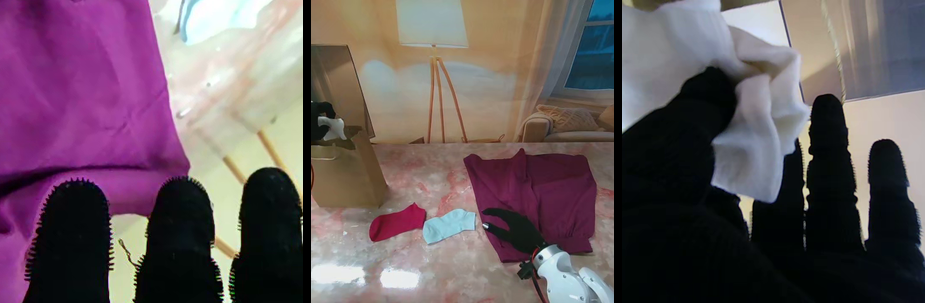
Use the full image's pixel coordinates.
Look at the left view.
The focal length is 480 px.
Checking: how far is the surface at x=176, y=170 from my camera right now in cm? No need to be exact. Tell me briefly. Maybe 44 cm.
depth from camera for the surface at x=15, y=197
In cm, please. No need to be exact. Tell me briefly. The depth is 25 cm.
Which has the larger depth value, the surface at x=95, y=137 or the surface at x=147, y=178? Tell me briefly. It's the surface at x=147, y=178.
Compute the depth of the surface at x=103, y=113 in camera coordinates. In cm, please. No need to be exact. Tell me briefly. 26 cm.
